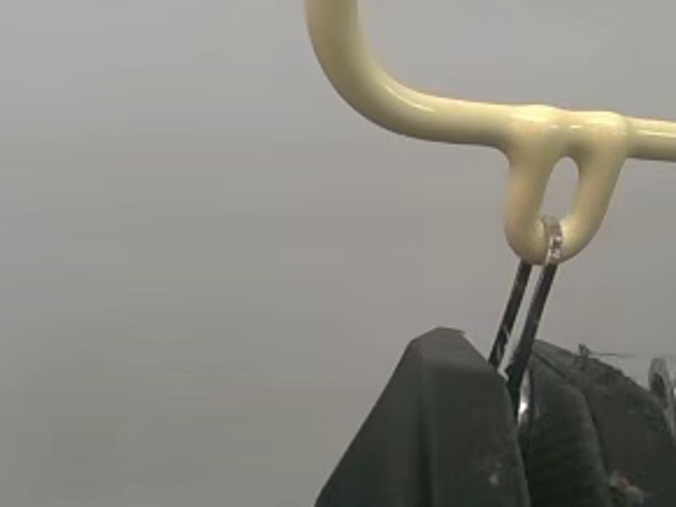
The z-distance from the camera to the spot at pixel (649,150) is 11.6 cm.
Along the camera's viewing axis, the spot at pixel (344,468) is 7.7 cm out.
The depth of the spot at pixel (335,38) is 10.3 cm.
In this image, the depth of the spot at pixel (382,459) is roughly 7.3 cm.
In this image, the depth of the spot at pixel (556,368) is roughly 8.7 cm.
